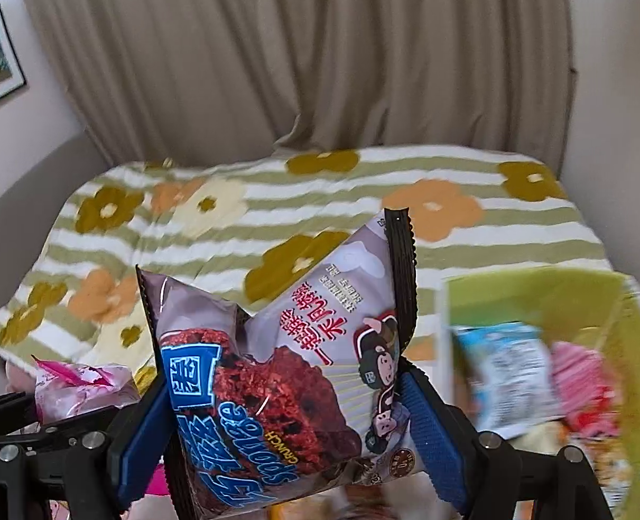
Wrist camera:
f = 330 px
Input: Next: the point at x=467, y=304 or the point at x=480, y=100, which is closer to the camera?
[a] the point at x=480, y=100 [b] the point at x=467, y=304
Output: [b] the point at x=467, y=304
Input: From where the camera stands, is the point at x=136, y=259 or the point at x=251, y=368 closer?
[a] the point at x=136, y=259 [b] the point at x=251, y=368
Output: [b] the point at x=251, y=368
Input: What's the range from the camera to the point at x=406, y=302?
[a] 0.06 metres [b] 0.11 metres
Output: [b] 0.11 metres
